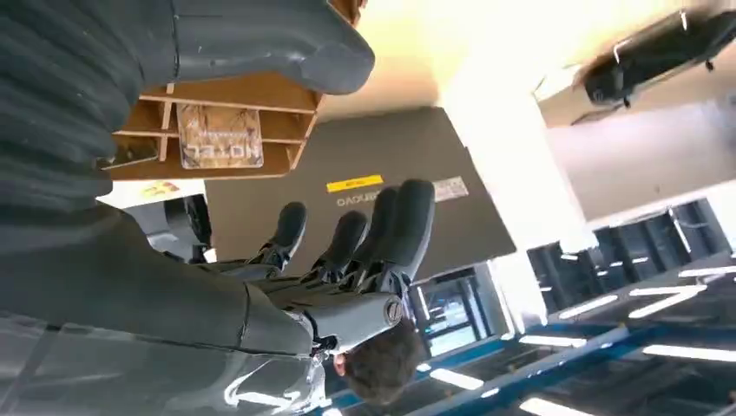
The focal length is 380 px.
Measured from the camera, the point at column 410, row 171 is 0.51 meters away.
Between the point at column 526, row 30 and the point at column 374, row 109, the one lying at greater depth is the point at column 374, row 109.
The distance between the lens and the point at column 536, row 302 is 5.63 meters.
In the real scene, the point at column 423, row 165 and the point at column 374, row 109 are separated by 0.11 meters, point to point.
From the point at column 468, row 334 to the point at column 536, row 302 it is 1.16 meters.
The distance from the camera to the point at column 468, row 334 is 5.49 meters.
